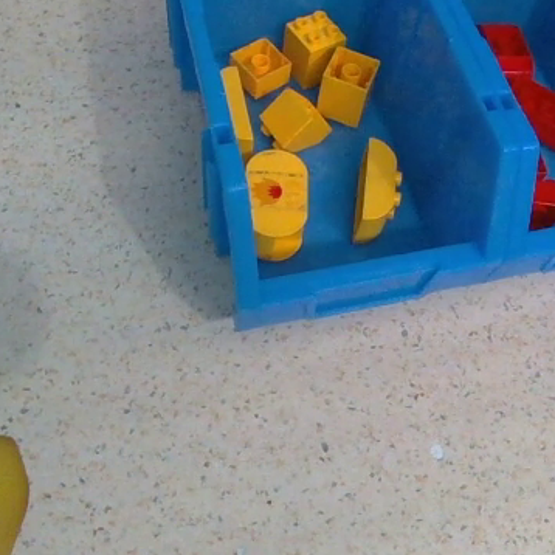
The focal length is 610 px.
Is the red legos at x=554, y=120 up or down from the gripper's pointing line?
It's down.
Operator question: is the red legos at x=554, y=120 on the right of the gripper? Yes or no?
Yes.
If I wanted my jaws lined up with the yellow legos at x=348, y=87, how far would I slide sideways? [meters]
About 0.016 metres right, I think.
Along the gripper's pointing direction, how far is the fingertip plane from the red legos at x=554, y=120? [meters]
0.379 metres ahead.
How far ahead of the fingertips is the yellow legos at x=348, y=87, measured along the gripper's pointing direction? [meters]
I'd say 0.347 metres.
